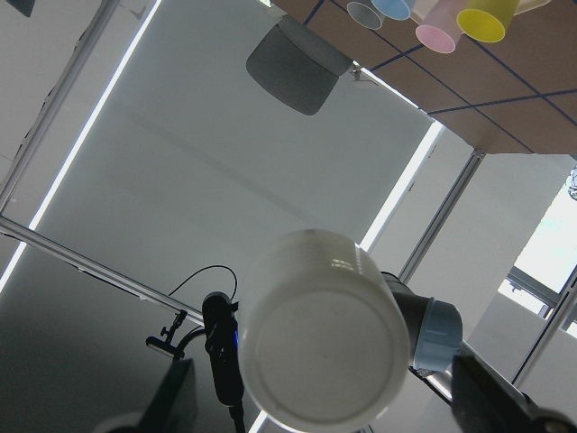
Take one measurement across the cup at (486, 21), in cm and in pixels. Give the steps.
Physical size ≈ 7.6 cm
Endpoints: (457, 21), (510, 21)
Size in pixels = 510 − 457 = 53 px
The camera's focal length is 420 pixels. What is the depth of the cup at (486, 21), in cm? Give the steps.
Distance = focal length × physical size ÷ size in pixels = 420 × 7.6 ÷ 53 = 60.2 cm
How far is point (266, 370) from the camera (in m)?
0.25
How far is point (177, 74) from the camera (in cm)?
229.3
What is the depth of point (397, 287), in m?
0.46
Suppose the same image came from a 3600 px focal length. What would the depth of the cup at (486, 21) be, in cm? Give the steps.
Distance = focal length × physical size ÷ size in pixels = 3600 × 7.6 ÷ 53 = 516.2 cm
